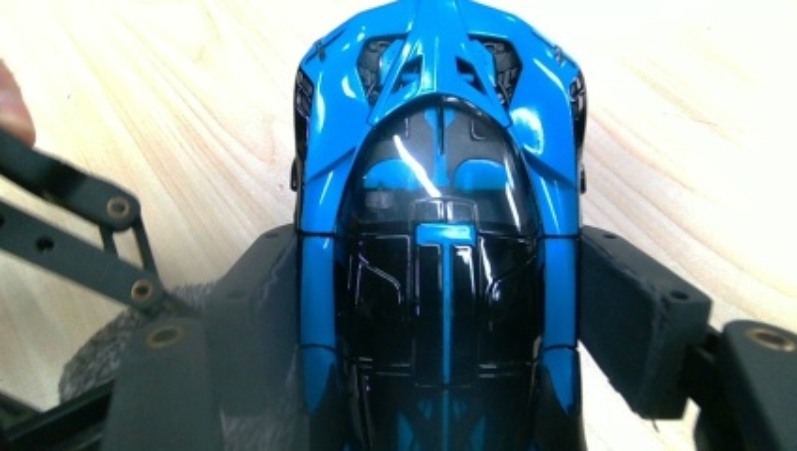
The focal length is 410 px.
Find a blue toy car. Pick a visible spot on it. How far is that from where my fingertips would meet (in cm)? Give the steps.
Where the fingertips would meet: pixel (430, 249), depth ≈ 11.2 cm
Blue toy car: pixel (440, 98), depth ≈ 8.1 cm
Forward = object depth − fingertip depth = 8.1 − 11.2 = -3.1 cm
Right of the fingertips ≈ 0.0 cm
Down from the fingertips ≈ -3.2 cm
Distance = √(forward² + right² + down²) = √((-3.1)² + 0.0² + (-3.2)²) = 4.5 cm
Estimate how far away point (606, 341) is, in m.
0.076
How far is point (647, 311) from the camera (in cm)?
6.6
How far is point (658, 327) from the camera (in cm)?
6.4
